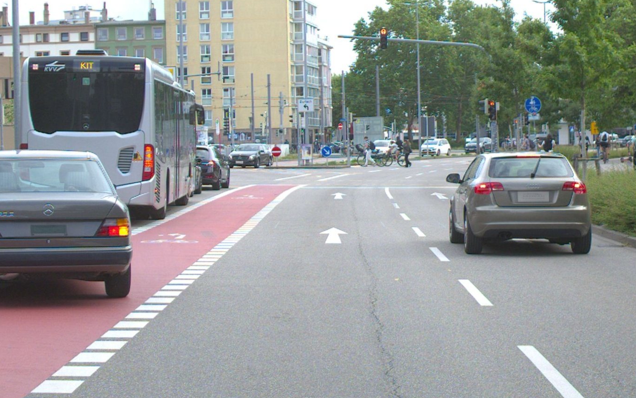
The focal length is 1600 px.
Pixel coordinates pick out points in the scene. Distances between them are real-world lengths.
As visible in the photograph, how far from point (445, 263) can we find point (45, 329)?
27.6 feet

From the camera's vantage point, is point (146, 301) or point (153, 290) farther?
point (153, 290)

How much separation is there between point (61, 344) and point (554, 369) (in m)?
3.72

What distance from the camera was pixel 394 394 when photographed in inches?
383

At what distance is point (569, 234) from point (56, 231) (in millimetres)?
9050

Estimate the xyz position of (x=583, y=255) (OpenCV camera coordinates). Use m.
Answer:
(3.66, 0.77, 21.96)

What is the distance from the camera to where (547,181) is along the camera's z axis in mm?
21392

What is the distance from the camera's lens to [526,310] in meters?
14.7

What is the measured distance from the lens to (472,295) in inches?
635

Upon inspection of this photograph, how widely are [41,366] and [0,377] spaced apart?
0.55 metres

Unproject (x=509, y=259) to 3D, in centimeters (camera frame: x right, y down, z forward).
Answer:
(255, 80, 2127)

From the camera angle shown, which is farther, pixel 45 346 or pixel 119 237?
pixel 119 237

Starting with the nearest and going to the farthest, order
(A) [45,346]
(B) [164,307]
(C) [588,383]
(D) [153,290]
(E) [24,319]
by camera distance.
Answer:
(C) [588,383]
(A) [45,346]
(E) [24,319]
(B) [164,307]
(D) [153,290]

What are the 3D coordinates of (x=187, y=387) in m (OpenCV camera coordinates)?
(-0.81, 1.16, 9.96)

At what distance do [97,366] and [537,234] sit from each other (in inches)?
444

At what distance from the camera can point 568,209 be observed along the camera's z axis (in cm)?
2132

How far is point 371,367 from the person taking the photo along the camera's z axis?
11.0 metres

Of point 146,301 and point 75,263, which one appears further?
point 146,301

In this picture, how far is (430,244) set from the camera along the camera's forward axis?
24701mm

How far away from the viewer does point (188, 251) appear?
74.1ft

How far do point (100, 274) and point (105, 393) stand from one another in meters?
4.93

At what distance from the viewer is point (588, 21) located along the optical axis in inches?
1371

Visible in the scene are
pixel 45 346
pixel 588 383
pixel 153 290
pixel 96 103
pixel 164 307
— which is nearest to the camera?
pixel 588 383
